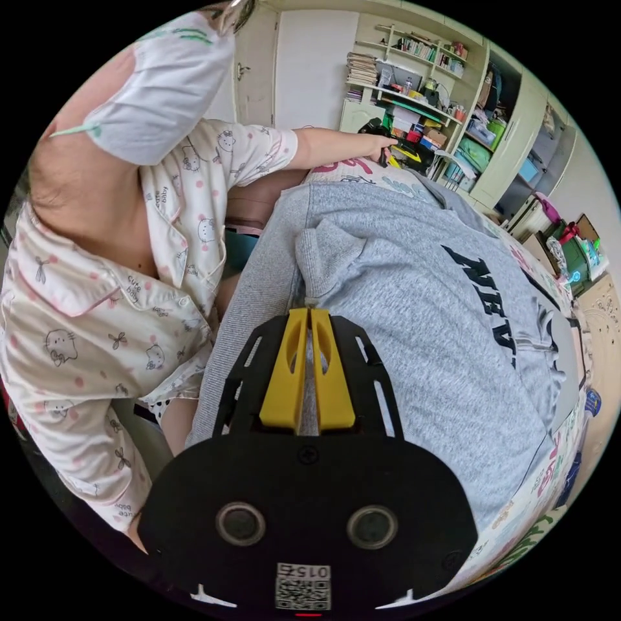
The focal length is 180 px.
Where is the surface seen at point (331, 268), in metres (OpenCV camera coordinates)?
(0.038, -0.078, 0.286)

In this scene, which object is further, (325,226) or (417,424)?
(325,226)

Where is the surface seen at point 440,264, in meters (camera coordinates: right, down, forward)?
(0.331, -0.131, 0.376)

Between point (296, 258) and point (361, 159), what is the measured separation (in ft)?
2.407

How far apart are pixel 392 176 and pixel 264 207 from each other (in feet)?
1.875

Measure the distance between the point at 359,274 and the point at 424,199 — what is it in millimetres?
613

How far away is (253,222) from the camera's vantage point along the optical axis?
64.6cm

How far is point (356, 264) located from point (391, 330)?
0.411ft

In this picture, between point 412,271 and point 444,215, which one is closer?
point 412,271

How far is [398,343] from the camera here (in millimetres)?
265

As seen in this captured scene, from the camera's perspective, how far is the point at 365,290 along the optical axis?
28.0 cm

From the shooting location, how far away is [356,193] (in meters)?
0.451

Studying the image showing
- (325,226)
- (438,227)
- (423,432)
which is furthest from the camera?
(438,227)

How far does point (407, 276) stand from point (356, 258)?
9.6 cm

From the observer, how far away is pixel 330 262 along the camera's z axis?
289 millimetres

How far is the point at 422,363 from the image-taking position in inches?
10.19

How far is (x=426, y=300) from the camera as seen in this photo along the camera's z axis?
28.3 cm

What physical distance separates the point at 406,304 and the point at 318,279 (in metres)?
0.152

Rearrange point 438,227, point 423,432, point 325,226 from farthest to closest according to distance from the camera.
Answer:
point 438,227 > point 325,226 > point 423,432

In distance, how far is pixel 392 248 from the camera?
303mm

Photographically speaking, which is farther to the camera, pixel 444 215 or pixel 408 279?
pixel 444 215

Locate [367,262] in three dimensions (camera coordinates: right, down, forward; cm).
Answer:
(10.4, -9.5, 30.1)

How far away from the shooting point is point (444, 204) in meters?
0.562
